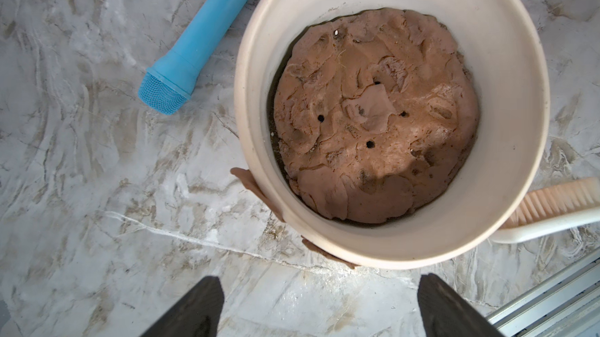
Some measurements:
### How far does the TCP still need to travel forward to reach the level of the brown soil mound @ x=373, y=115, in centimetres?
~12.8 cm

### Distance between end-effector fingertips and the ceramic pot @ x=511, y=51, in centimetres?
~18.8 cm

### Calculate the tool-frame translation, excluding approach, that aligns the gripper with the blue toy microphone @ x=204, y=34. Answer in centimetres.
13.7 cm left; 8.8 cm up

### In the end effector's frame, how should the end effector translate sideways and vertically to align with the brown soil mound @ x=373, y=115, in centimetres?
4.5 cm right; 3.0 cm up

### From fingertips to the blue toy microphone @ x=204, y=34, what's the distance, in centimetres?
~29.0 cm

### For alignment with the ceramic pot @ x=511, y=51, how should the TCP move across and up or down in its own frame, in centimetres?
13.2 cm right; 7.9 cm up

